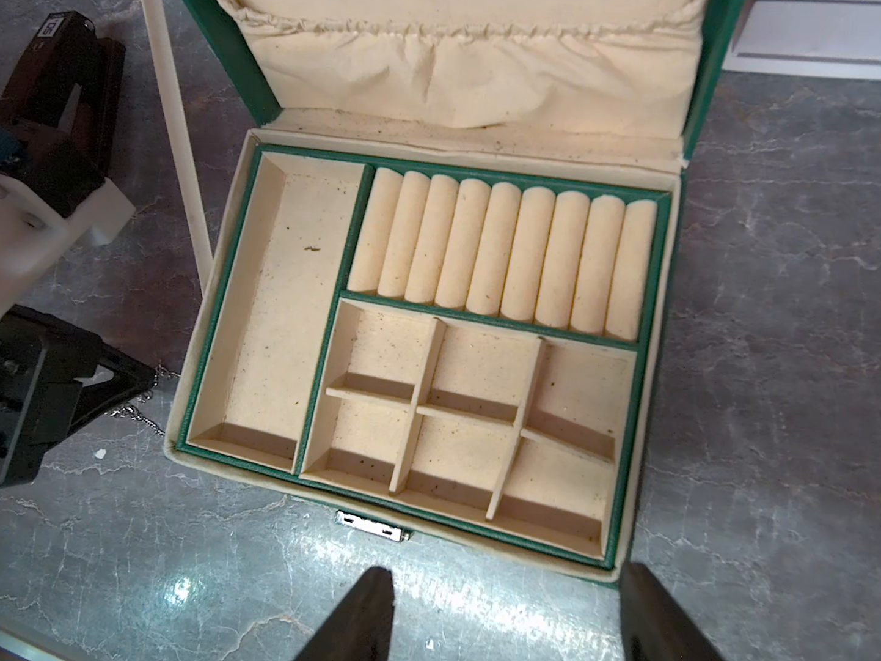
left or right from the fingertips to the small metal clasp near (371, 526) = Left.
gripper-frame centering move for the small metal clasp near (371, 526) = 6cm to the left and 6cm down.
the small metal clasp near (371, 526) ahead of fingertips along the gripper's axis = 7cm.
